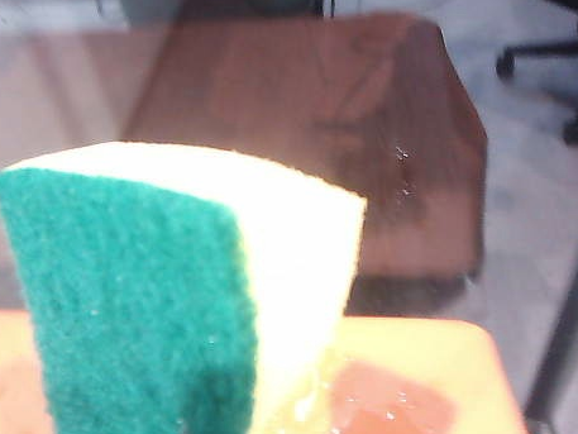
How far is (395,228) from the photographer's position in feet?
1.768

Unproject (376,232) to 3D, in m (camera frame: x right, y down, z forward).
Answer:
(0.081, 0.014, 0.537)

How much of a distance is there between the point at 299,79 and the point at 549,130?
1.239 metres

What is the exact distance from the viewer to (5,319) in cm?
49.5

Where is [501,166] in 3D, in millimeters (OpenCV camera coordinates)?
(592, -142, 1623)

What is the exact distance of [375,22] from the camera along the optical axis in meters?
0.814

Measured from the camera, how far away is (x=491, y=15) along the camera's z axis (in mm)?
2225

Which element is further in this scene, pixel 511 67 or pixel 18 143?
pixel 511 67

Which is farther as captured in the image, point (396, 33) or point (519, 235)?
point (519, 235)

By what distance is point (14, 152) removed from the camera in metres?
0.669

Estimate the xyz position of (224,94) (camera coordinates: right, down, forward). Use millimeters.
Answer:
(-81, -155, 717)

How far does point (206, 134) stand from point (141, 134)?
0.263 ft

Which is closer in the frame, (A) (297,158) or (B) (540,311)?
(A) (297,158)

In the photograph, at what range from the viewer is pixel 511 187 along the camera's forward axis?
1563 mm

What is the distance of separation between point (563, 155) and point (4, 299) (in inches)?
60.33

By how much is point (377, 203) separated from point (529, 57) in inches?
61.17

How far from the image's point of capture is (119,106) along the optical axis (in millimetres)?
716

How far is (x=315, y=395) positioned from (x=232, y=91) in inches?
16.54

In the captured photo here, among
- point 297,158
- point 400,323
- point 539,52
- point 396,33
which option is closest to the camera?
point 400,323

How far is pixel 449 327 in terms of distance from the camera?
0.460 m

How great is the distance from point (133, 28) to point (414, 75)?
0.432 meters

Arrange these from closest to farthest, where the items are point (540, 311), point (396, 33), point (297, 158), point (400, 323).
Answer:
point (400, 323)
point (297, 158)
point (396, 33)
point (540, 311)

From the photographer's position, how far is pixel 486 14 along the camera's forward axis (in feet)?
7.343
